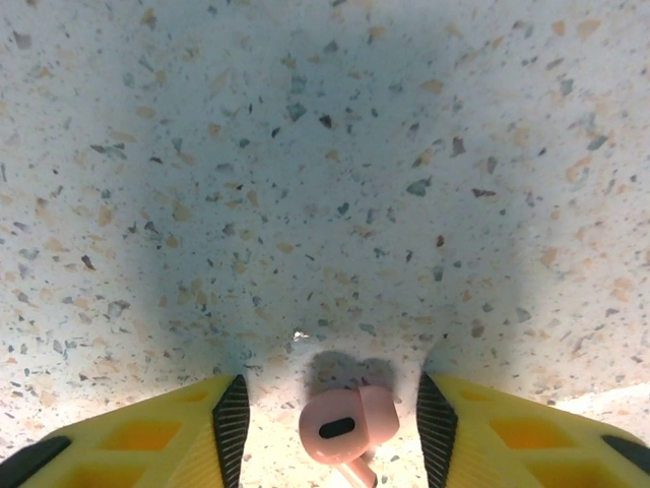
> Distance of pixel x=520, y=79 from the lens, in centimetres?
6.7 cm.
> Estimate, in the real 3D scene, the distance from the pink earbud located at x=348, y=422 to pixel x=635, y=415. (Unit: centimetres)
6.6 cm.
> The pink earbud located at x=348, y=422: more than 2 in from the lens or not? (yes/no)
Yes.
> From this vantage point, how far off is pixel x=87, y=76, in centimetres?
7.1 cm.
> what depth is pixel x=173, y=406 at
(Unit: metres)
0.073 m.
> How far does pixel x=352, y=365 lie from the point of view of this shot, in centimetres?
9.1 cm.
